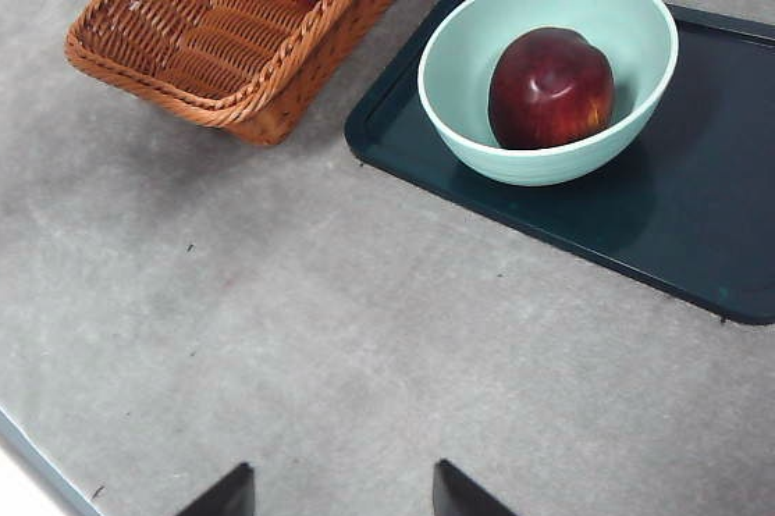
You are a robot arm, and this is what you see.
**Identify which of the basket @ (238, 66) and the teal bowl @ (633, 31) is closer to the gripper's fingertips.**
The teal bowl.

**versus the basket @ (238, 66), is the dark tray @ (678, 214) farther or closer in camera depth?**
Closer.

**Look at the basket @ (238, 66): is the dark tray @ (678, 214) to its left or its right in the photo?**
Right.

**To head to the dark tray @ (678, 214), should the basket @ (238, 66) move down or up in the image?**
Down.

